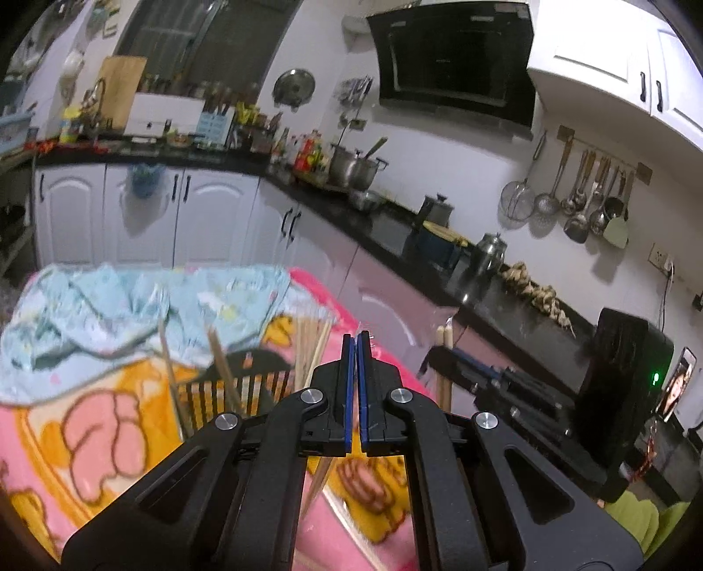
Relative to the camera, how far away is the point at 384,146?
1.402m

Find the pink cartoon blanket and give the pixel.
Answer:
(88,431)

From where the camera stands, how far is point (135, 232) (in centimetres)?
100.1

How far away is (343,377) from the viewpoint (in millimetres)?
91

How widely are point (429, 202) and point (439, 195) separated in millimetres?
70

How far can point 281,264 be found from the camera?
1132 mm

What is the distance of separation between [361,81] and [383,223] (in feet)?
4.114

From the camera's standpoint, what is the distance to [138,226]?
995mm

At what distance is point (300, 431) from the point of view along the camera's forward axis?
65 millimetres

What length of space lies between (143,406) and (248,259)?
1214mm

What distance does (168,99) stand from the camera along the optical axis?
1.100 metres

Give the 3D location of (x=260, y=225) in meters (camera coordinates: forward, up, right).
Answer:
(1.288, 0.271, -0.455)

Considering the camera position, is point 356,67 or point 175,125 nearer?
point 175,125

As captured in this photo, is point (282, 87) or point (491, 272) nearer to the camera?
point (491, 272)

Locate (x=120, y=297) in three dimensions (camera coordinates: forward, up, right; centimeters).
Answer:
(34.3, -3.1, -40.2)

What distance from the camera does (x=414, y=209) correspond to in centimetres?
127.6

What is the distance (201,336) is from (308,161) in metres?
1.383

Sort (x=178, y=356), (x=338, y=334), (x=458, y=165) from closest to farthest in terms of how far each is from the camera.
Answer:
(x=178, y=356)
(x=338, y=334)
(x=458, y=165)
